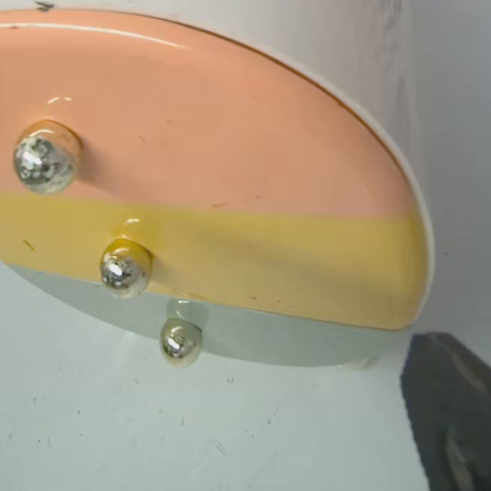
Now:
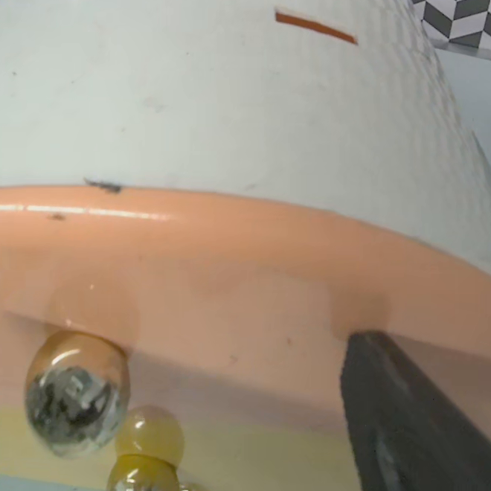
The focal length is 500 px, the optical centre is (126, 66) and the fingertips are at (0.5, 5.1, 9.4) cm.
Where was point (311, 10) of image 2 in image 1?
out of view
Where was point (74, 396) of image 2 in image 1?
[37, 154]
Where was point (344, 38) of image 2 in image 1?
out of view
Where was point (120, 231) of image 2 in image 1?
[49, 38]
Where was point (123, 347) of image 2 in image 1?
[78, 134]
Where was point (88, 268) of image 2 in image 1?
[41, 69]
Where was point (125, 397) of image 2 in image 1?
[82, 169]
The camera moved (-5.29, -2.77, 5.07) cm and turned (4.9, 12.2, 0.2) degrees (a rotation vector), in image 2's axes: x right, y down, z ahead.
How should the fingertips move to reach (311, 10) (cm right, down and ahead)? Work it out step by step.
Same point in image 1: out of view, so can't triangulate
Estimated depth ≈ 13.7 cm
Right of the camera = (x - centre x) * depth / focal length = (311 - 126) * 13.7 / 500 = 5.1 cm
Down from the camera = (y - centre y) * depth / focal length = (10 - 66) * 13.7 / 500 = -1.5 cm
From the fingertips = (right, down, depth) - fingertips = (5.1, -1.5, 13.7) - (0.5, 5.1, 9.4) = (4.6, -6.6, 4.3) cm
Between the fingers? no
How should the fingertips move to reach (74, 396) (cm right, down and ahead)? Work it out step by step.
Same point in image 1: (37, 154)
Lens distortion: small
Without the rotation = (37, 154) rotated by (-4.9, -12.2, -0.2) degrees = (-82, 207)
Parallax in y = 207 - 396 = -189 px
Pixels from centre = 207 - 66 = 141 px
Depth = (focal length * move down - pixels from centre * move ahead) / parallax = (500 * (-2.77) - 141 * 5.07) / (-189) = (-1385 - 714.87) / (-189) = -2099.87 / (-189) = 11.1 cm
Right of the camera ≈ -1.2 cm
Down from the camera ≈ 6.8 cm
From the fingertips = (right, down, depth) - fingertips = (-1.2, 6.8, 11.1) - (0.5, 5.1, 9.4) = (-1.7, 1.7, 1.7) cm
Between the fingers? no
